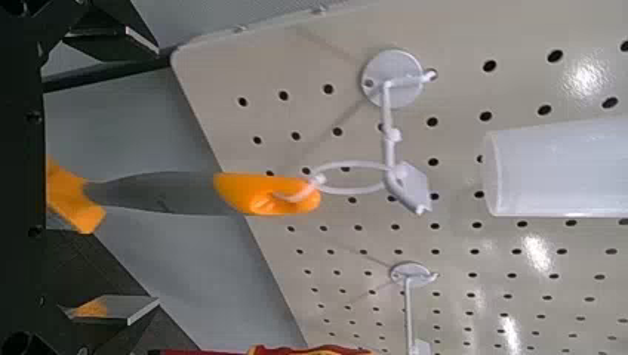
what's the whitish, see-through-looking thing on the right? it looks like a translucent plastic tube or cylinder.
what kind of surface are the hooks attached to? they're on a beige board full of small holes.
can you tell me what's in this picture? an orange and grey handle hangs from a white hook on a pegboard, with a whitish translucent cylinder off to the right.
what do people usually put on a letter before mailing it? a postage stamp
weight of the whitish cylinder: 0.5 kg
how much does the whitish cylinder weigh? it weighs 0.5 kg.
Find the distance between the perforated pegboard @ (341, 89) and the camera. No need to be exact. The camera sees the perforated pegboard @ (341, 89) at a depth of 7 in.
